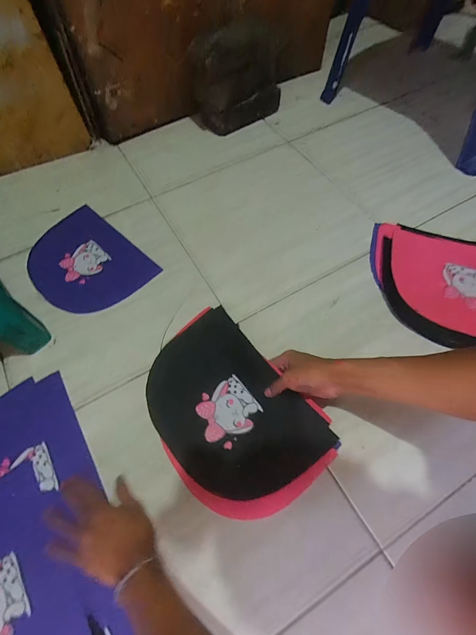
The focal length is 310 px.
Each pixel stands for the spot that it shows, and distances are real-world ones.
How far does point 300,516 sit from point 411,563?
148 millimetres

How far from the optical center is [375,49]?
1185 millimetres

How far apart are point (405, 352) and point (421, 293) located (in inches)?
5.03

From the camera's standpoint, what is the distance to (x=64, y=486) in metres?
0.444

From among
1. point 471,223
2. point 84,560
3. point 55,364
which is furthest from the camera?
point 471,223

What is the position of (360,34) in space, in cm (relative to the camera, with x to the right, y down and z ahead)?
(42.7, -98.6, 109.0)

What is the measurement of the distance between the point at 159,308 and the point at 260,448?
310 mm

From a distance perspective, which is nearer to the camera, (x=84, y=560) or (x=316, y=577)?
(x=84, y=560)

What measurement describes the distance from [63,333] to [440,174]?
0.932m

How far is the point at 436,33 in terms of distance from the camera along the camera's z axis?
1229 millimetres

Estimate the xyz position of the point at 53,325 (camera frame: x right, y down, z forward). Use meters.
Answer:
(-0.355, 0.015, 0.604)

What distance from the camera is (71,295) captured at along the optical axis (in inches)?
24.96

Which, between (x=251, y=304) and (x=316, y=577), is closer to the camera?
(x=316, y=577)

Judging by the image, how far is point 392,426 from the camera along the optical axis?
1.629 ft

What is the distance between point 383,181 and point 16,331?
0.836 m

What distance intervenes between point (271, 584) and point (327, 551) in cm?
8.7

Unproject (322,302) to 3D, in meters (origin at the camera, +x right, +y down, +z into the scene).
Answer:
(0.164, -0.028, 0.605)

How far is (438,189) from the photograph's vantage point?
75.1 centimetres

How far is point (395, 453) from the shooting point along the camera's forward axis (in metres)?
0.482

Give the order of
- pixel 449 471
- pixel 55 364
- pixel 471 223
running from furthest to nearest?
pixel 471 223
pixel 55 364
pixel 449 471

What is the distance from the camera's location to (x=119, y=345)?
0.574m

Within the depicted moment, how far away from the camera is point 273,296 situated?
2.008ft

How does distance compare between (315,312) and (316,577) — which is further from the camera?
(315,312)
